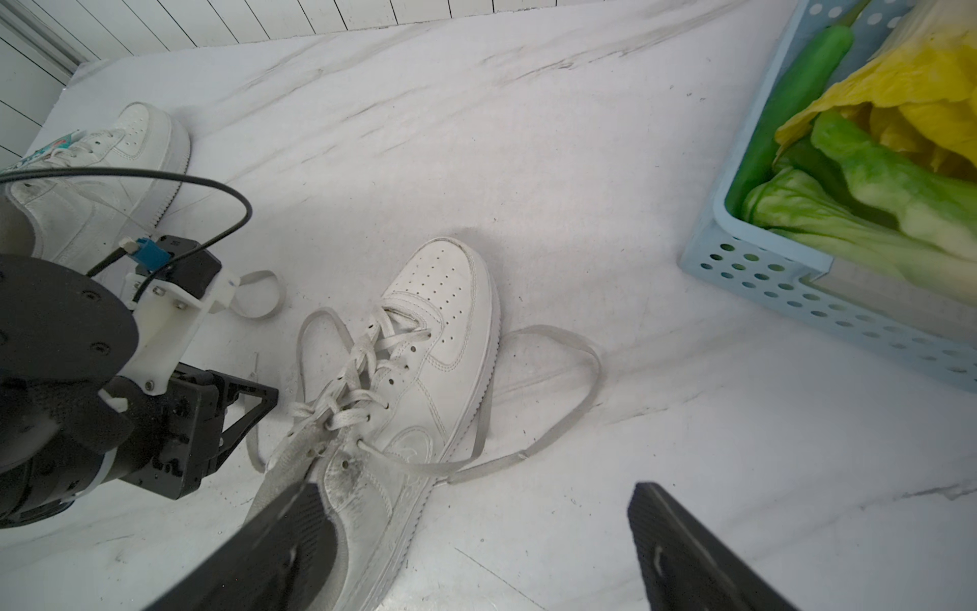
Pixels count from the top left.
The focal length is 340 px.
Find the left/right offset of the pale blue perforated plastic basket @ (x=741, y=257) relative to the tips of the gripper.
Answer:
17.8 cm to the right
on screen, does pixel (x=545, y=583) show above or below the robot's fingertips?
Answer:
below
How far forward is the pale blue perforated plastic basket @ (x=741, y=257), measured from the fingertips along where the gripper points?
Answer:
about 15.8 cm
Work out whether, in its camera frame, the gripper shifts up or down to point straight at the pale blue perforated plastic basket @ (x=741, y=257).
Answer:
up
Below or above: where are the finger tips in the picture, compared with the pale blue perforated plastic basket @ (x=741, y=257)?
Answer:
below
